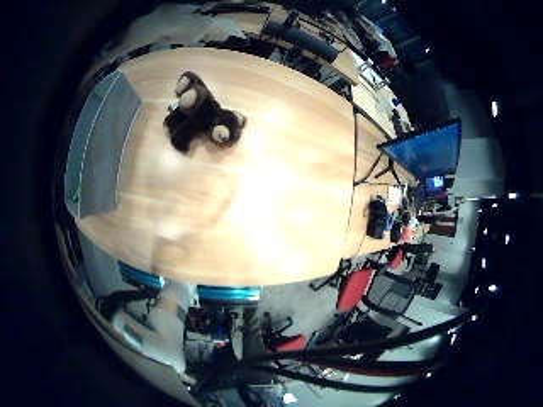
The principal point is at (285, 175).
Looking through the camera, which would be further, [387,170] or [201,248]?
[387,170]

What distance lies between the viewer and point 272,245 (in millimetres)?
332

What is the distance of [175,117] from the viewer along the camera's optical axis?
0.685 ft

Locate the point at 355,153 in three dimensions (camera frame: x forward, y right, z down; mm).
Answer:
(550, 345, -162)

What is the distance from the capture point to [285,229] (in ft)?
1.145

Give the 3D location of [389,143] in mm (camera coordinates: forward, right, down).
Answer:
(385, 410, -170)

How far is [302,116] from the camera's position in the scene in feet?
1.246

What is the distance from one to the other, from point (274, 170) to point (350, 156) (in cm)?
32.3

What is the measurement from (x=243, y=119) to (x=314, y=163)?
0.245m

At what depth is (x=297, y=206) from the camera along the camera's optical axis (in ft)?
1.197

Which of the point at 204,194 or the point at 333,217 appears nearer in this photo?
the point at 204,194

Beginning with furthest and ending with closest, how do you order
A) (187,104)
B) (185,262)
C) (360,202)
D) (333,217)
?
(360,202), (333,217), (185,262), (187,104)

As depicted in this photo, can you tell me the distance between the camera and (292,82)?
0.370m

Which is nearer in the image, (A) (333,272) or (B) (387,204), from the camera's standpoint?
(A) (333,272)

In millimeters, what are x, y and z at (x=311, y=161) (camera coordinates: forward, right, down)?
(386, 86, -78)

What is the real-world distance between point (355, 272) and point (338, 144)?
1.061m

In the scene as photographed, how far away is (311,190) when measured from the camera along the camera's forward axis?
15.09 inches

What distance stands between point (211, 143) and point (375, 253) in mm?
2617

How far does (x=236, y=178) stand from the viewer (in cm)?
30.2

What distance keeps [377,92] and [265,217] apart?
47.33 inches

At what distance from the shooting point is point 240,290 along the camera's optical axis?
354 mm

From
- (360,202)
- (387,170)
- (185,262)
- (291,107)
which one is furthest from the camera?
(387,170)

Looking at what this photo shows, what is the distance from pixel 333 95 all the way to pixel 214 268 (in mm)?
737
